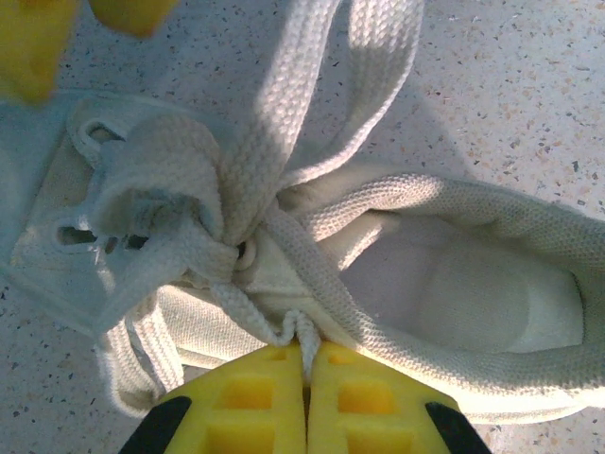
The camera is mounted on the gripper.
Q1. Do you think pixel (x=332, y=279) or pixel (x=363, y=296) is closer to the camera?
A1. pixel (x=332, y=279)

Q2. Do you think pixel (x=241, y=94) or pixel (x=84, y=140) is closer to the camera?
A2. pixel (x=84, y=140)

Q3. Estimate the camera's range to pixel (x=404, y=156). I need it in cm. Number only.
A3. 17.7

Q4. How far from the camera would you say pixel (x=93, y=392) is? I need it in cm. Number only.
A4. 15.6

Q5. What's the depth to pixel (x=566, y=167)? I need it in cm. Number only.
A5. 17.1

